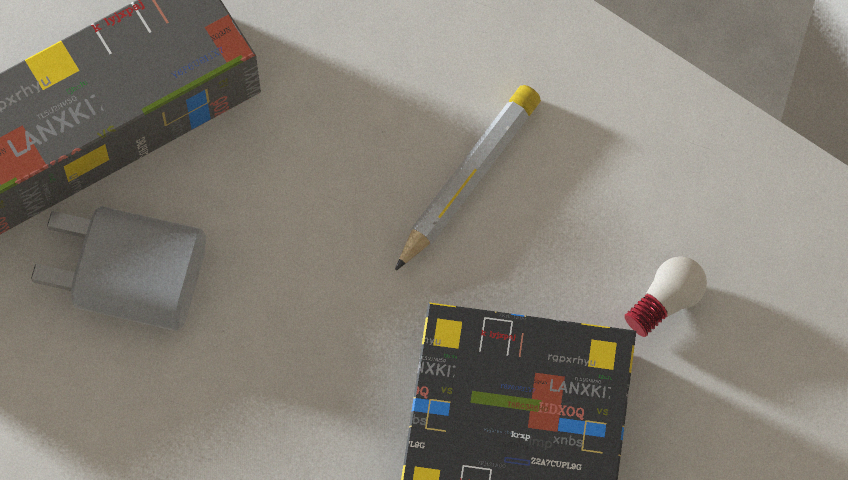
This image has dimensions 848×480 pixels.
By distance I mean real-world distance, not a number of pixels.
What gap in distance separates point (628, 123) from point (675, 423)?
0.12m

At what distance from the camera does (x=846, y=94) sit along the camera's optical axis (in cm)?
129.7

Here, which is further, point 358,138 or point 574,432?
point 358,138

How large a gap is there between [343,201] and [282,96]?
0.05m

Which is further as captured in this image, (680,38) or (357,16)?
(680,38)

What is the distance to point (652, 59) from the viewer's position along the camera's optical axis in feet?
3.82

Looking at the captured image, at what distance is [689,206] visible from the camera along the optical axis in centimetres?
114.3

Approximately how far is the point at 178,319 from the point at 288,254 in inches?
2.12

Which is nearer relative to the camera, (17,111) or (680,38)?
(17,111)

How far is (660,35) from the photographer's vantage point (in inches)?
67.78

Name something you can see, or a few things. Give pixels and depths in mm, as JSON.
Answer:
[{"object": "bulb", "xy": [668, 294], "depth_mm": 1112}]

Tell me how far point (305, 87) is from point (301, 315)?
0.310ft

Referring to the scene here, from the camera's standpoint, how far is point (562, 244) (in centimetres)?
113.8

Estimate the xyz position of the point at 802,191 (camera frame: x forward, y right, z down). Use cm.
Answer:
(114.5, 14.6, -1.9)

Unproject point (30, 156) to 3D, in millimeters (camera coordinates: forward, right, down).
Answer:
(1111, -147, -31)

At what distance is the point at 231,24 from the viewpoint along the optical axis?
3.707ft

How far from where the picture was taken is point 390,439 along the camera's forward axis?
111.0 centimetres

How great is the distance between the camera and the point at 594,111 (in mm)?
1157
